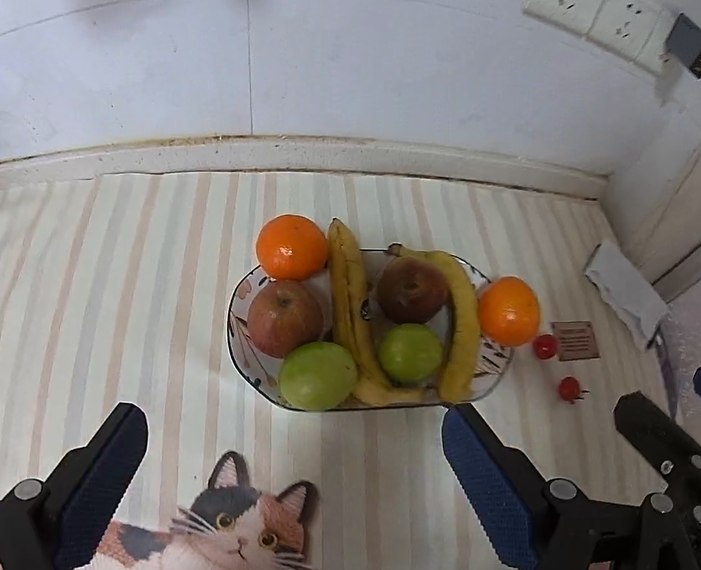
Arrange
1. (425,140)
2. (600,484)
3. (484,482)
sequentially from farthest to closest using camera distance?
1. (425,140)
2. (600,484)
3. (484,482)

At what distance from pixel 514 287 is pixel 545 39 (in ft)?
0.889

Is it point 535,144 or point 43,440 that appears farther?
point 535,144

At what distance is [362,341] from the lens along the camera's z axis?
33.0cm

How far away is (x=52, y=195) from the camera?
0.398 metres

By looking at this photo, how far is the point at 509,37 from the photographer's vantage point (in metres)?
0.333

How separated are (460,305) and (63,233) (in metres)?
0.447

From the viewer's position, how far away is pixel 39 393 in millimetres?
288

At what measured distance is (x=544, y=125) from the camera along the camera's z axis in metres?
0.447

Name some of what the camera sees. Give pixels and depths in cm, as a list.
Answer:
- patterned plate (240, 301): 34.8 cm
- white paper (626, 292): 45.7 cm
- small brown card (576, 340): 42.5 cm

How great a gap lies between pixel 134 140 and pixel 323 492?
1.437 feet

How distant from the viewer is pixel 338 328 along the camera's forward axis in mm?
335

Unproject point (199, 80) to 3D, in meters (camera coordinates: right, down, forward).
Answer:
(-0.151, -0.216, 0.354)

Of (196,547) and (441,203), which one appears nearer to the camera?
(196,547)

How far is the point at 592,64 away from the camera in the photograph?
0.352m

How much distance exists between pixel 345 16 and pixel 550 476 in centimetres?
49.2

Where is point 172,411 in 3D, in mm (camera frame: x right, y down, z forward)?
(-155, 112, 312)

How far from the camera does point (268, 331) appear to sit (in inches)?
12.00
